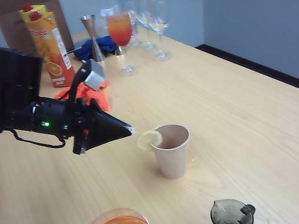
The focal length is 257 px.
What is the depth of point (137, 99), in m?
0.76
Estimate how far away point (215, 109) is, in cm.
66.9
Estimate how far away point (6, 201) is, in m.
0.54
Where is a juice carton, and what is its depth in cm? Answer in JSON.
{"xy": [46, 39], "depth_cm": 76.2}
